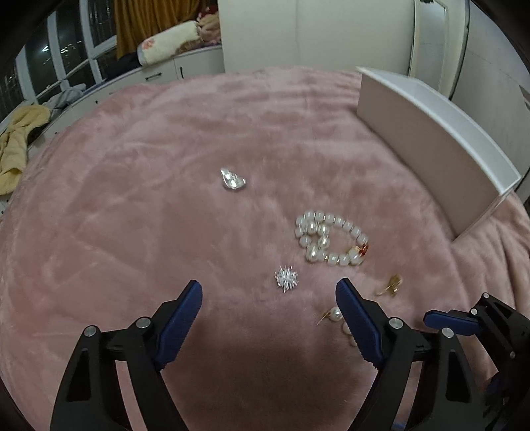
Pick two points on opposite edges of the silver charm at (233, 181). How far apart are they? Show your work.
Physical size ≈ 2.8 cm
Endpoints: (221, 174), (243, 188)
Size in the image = √((243 - 221)² + (188 - 174)²) = 26 px
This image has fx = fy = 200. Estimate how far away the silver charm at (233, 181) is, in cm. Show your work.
Depth = focal length · physical size / size in the image = 200 · 2.8 / 26 = 21.5 cm
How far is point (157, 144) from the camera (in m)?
0.255
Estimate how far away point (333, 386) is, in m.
0.111
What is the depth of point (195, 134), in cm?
26.9
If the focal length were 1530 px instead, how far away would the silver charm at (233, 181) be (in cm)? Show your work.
Depth = focal length · physical size / size in the image = 1530 · 2.8 / 26 = 164.8 cm
